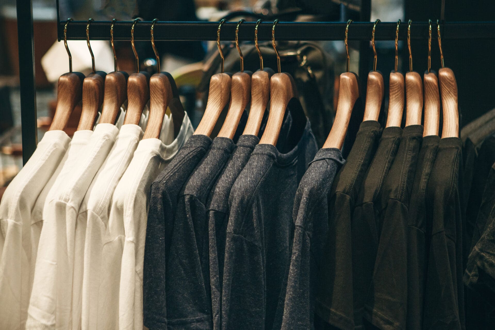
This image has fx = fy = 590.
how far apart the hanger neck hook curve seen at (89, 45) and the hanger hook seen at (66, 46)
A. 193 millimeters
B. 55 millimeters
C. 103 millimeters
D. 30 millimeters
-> D.
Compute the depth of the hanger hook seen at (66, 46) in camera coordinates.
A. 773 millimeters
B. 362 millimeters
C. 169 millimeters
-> A.
